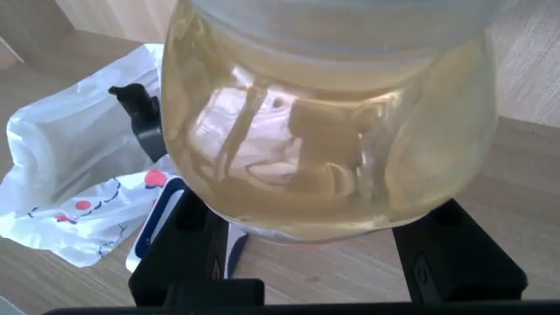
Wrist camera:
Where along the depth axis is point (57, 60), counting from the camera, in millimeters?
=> 626mm.
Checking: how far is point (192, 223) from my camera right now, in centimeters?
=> Maybe 8.1cm.
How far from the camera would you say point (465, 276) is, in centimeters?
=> The depth is 6.3cm.
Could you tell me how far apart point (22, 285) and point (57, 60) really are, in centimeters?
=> It's about 50.9cm.
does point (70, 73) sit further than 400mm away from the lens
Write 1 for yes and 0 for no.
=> 1
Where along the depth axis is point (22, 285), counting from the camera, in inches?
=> Maybe 12.8in.
